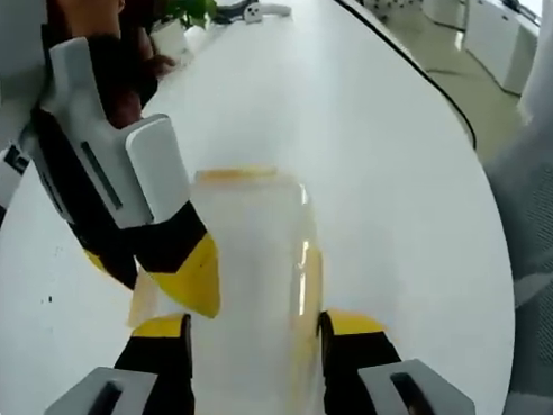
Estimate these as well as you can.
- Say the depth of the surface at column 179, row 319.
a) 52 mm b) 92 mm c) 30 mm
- b)
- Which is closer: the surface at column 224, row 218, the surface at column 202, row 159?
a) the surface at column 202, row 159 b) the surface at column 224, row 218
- b)
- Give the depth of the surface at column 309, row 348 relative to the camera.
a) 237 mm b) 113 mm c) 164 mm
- c)
